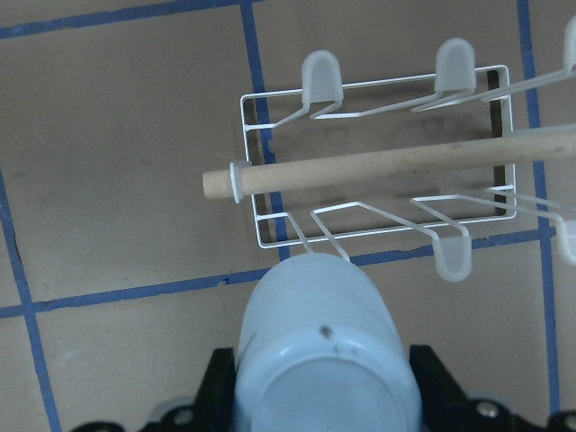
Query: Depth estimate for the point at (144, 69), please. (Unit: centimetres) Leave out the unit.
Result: 35.7
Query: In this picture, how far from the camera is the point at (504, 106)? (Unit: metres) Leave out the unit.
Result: 0.365
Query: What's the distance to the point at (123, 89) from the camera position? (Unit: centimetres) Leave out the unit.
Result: 35.9
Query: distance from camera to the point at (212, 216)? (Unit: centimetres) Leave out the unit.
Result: 37.4
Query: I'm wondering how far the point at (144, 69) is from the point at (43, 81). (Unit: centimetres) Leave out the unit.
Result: 8.7
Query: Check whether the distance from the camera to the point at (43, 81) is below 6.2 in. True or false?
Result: false
